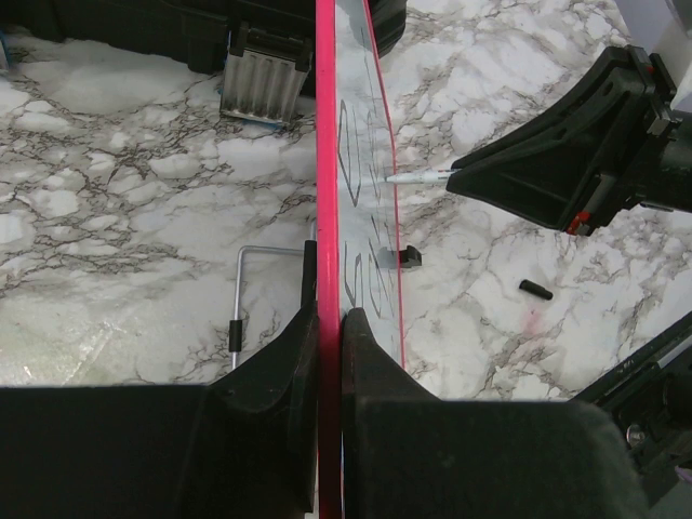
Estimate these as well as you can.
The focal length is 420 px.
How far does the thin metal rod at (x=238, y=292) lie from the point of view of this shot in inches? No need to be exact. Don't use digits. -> Fourteen inches.
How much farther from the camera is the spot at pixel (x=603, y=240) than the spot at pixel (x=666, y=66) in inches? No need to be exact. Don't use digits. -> Thirteen inches.
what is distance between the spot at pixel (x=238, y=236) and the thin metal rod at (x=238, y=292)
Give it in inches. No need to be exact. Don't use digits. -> Two inches.
